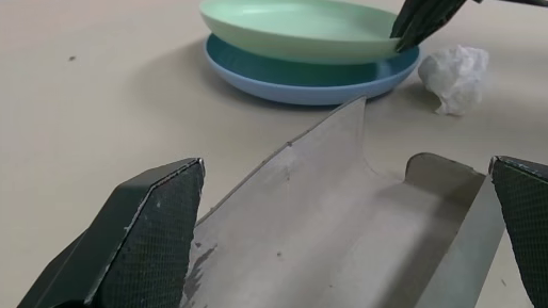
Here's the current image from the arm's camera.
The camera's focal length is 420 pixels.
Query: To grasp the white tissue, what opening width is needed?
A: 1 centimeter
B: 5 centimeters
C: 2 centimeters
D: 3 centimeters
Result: B
